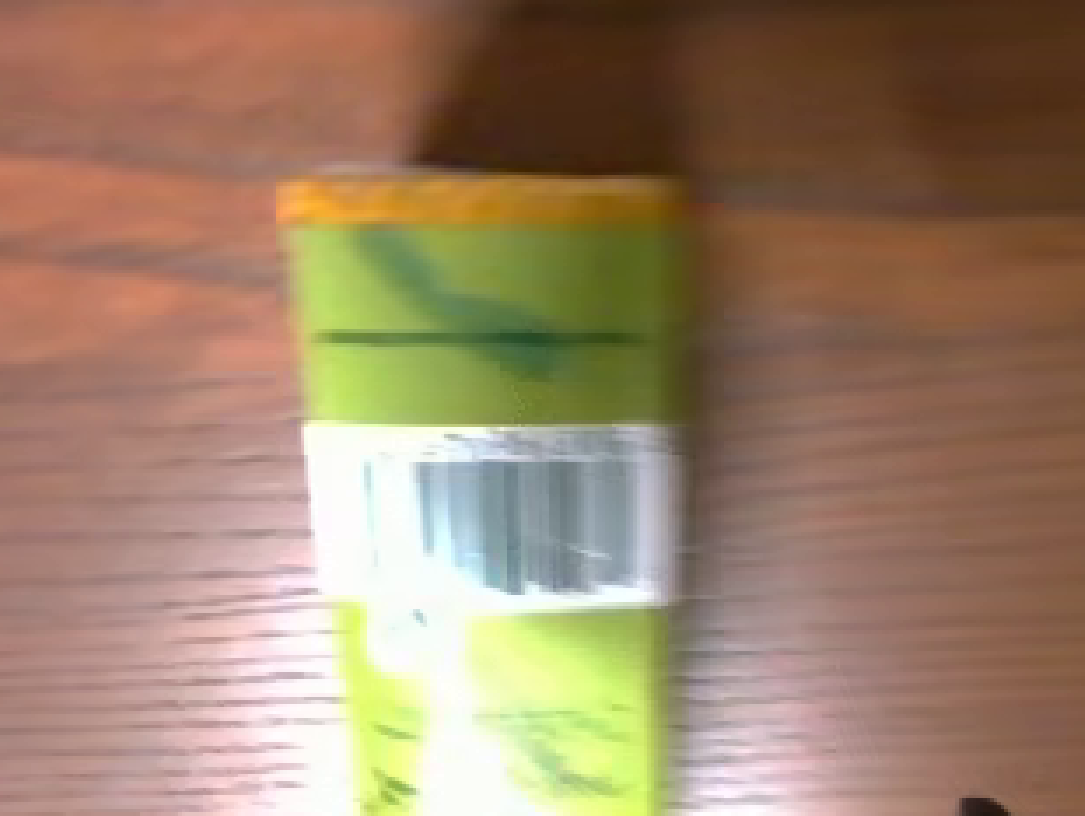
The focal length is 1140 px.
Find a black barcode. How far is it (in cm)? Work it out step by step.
Position in the image: (495, 516)
Opposite edges: (315, 515), (672, 519)
Span in pixels = √((672 − 315)² + (519 − 515)²) = 357 px
True span ≈ 3.8 cm
Distance = focal length × true span / span in pixels = 1140 × 3.8 / 357 = 12.1 cm
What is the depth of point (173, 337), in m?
0.166
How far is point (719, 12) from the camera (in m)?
0.156
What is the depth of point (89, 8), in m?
0.154
